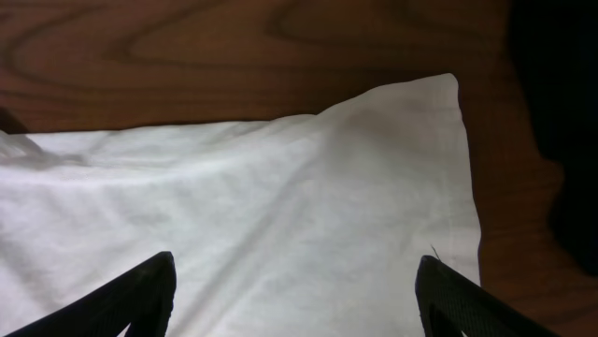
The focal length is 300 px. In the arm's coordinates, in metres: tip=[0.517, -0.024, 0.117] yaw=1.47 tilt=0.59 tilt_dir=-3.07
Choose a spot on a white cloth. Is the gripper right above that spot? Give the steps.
White cloth: at (297, 206)
Where the gripper would land: (316, 242)
Gap right in the picture ~ -0.014 m
Gap up in the picture ~ 0.026 m
Picture right, in the arm's axes = (cos(yaw), sin(yaw)) = (cos(1.47), sin(1.47)) = (0.101, 0.995)
Picture up, in the arm's axes = (-sin(yaw), cos(yaw)) = (-0.995, 0.101)
Move = gap right * picture right + gap up * picture up = -0.014 * (0.101, 0.995) + 0.026 * (-0.995, 0.101) = (-0.027, -0.011) m
Goal = tip + move = (0.517, -0.024) + (-0.027, -0.011) = (0.490, -0.035) m
Distance to move = sqrt((-0.027)**2 + (-0.011)**2) = 0.029 m
Lined up (within 0.02 m)? 0.029 >= 0.02, so no
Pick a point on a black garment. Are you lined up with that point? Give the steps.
Black garment: at (553, 34)
Where the gripper would land: (316, 242)
Gap right in the picture ~ 0.157 m
Gap up in the picture ~ 0.137 m
Picture right, in the arm's axes = (cos(yaw), sin(yaw)) = (cos(1.47), sin(1.47)) = (0.101, 0.995)
Picture up, in the arm's axes = (-sin(yaw), cos(yaw)) = (-0.995, 0.101)
Move = gap right * picture right + gap up * picture up = 0.157 * (0.101, 0.995) + 0.137 * (-0.995, 0.101) = (-0.120, 0.170) m
Goal = tip + move = (0.517, -0.024) + (-0.120, 0.170) = (0.397, 0.146) m
Distance to move = sqrt((-0.120)**2 + 0.170**2) = 0.208 m
Lined up (within 0.02 m)? 0.208 >= 0.02, so no
